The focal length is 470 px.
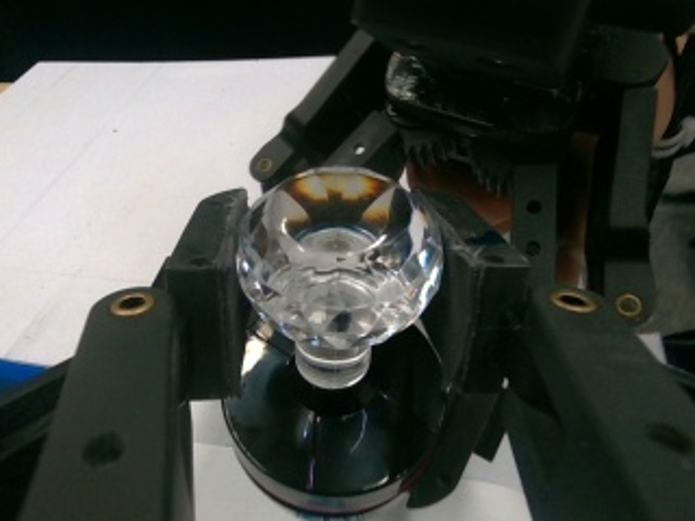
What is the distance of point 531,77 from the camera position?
101 millimetres

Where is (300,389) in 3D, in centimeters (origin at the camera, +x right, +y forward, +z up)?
(-1.1, 10.7, -2.9)

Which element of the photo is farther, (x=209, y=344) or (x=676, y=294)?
(x=676, y=294)

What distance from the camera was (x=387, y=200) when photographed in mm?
88

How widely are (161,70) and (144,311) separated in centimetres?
44.3

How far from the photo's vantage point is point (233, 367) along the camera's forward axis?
0.081m

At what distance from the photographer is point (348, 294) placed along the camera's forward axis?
0.078m

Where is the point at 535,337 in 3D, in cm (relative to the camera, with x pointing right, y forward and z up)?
(2.7, 7.2, -1.1)

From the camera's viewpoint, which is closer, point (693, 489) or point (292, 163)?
point (693, 489)

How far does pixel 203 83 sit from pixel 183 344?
39.9 cm

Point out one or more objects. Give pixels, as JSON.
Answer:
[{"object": "clear faceted knob", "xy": [337, 270]}]

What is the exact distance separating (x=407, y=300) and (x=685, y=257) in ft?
4.275

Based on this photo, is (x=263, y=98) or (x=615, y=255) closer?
(x=615, y=255)

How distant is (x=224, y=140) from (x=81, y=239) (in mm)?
128

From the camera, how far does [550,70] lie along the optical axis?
91 mm

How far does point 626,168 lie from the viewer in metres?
0.112

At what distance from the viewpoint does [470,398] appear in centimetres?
11.1

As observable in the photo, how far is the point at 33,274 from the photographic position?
0.264m
